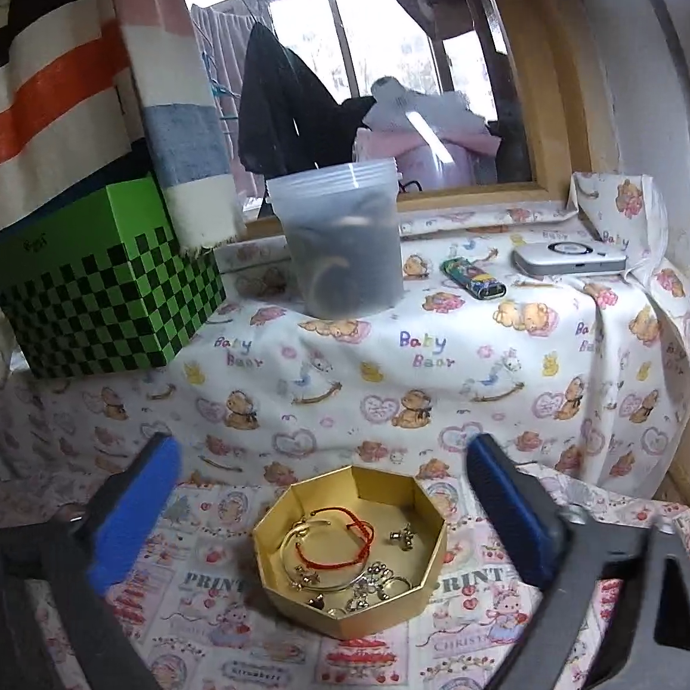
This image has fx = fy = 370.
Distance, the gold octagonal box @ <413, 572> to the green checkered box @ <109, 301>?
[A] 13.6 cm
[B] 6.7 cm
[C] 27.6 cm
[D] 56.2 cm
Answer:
C
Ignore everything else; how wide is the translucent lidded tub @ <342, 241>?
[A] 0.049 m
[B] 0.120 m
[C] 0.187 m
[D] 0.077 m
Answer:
D
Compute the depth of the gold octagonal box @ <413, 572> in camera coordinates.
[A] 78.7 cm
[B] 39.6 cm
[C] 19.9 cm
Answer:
C
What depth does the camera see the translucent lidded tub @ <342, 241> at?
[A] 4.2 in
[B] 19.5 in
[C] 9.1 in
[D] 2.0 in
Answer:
C
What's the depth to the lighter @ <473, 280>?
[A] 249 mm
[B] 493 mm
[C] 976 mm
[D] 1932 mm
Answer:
A
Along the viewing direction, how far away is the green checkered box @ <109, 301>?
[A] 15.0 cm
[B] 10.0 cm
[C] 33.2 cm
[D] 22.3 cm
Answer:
D
